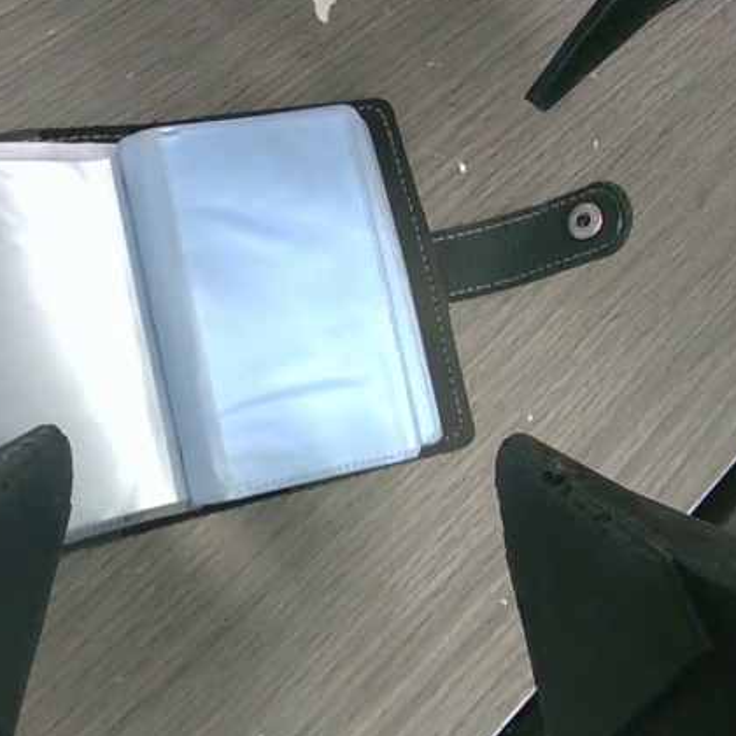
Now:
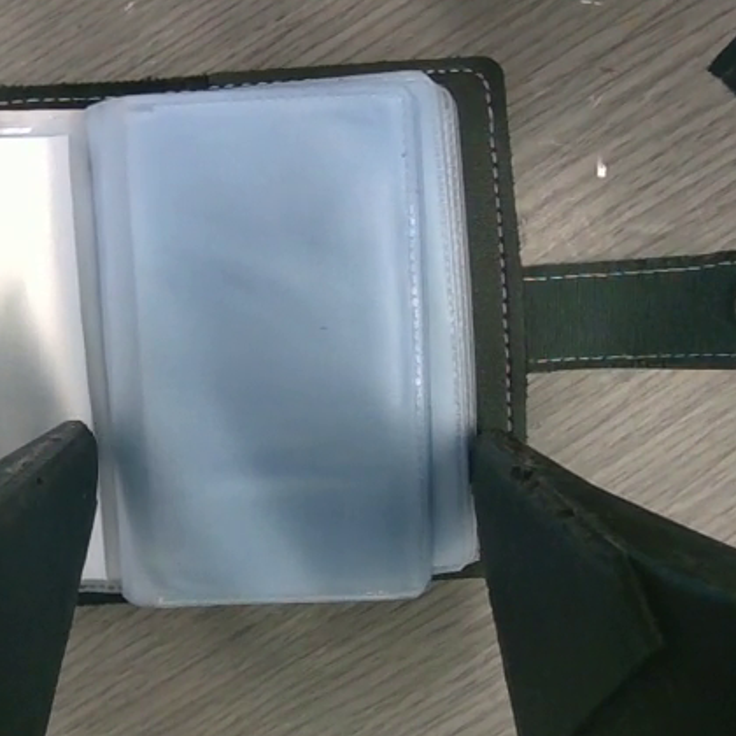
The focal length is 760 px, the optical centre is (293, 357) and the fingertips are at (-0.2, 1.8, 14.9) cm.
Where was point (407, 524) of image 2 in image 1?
[397, 404]
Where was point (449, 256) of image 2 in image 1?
[386, 225]
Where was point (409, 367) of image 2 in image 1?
[380, 301]
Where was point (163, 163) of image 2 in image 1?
[191, 173]
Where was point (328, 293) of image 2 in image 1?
[317, 258]
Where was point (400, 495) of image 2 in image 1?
[388, 392]
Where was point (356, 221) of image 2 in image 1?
[328, 205]
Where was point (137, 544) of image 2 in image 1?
[204, 460]
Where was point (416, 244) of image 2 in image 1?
[368, 215]
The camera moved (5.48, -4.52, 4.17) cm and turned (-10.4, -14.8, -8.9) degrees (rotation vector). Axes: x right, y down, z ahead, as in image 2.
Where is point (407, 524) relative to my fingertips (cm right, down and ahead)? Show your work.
Same point in image 1: (397, 404)
Lens distortion: small
Without the rotation = (397, 404) rotated by (10.4, 14.8, 8.9) degrees = (611, 297)
Disparity in y = 297 − 524 = -227 px
Pixels from centre = 297 − 357 = -60 px
Depth = (focal length × move down − pixels from centre × move ahead) / disparity = (760 × (-4.52) − (-60) × 4.17) / (-227) = (-3435.2 − (-250.2)) / (-227) = -3185 / (-227) = 14.0 cm
Right of the camera = (x − centre x) × depth / focal length = (407 − 293) × 14.0 / 760 = 2.1 cm
Down from the camera = (y − centre y) × depth / focal length = (524 − 357) × 14.0 / 760 = 3.1 cm
From the fingertips = (right, down, depth) − fingertips = (2.1, 3.1, 14.0) − (-0.2, 1.8, 14.9) = (2.3, 1.3, -0.9) cm
Would the fingertips close on that exact spot? maybe
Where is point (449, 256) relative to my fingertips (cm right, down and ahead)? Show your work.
Same point in image 1: (386, 225)
Lens distortion: small
Without the rotation = (386, 225) rotated by (10.4, 14.8, 8.9) degrees = (641, 95)
Disparity in x = 641 − 449 = 192 px
Pixels from centre = 641 − 293 = 348 px
Depth = (focal length × move right − pixels from centre × move ahead) / disparity = (760 × 5.48 − 348 × 4.17) / 192 = (4164.8 − 1451.16) / 192 = 2713.64 / 192 = 14.1 cm
Right of the camera = (x − centre x) × depth / focal length = (449 − 293) × 14.1 / 760 = 2.9 cm
Down from the camera = (y − centre y) × depth / focal length = (256 − 357) × 14.1 / 760 = -1.9 cm
From the fingertips = (right, down, depth) − fingertips = (2.9, -1.9, 14.1) − (-0.2, 1.8, 14.9) = (3.1, -3.7, -0.8) cm
Would the fingertips close on that exact spot? no
